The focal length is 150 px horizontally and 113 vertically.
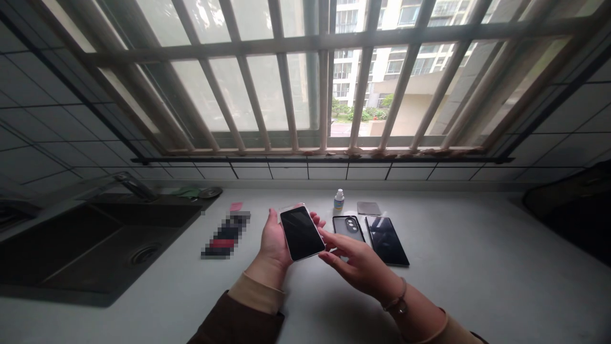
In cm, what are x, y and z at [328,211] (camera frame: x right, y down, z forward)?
(6.5, 18.1, 53.0)

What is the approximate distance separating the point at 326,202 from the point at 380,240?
22.1cm

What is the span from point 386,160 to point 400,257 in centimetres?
37.8

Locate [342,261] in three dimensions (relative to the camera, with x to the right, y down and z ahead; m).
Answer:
(0.058, 0.209, 0.269)

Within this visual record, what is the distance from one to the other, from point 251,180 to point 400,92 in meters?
0.628

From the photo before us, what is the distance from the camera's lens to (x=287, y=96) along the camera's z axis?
428 millimetres

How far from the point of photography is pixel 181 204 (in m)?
0.588

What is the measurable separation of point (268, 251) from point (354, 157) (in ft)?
1.429

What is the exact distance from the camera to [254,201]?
59.3 cm

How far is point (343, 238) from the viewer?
30.1 cm

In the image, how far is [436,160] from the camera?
1.722ft

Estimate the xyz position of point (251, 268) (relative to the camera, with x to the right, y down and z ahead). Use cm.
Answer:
(-11.0, 23.8, 28.5)

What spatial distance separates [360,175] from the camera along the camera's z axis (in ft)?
1.996

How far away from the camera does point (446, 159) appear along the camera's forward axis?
1.716 ft

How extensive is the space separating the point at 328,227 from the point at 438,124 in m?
0.781

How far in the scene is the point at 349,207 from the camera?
542 millimetres

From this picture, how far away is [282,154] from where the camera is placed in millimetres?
565
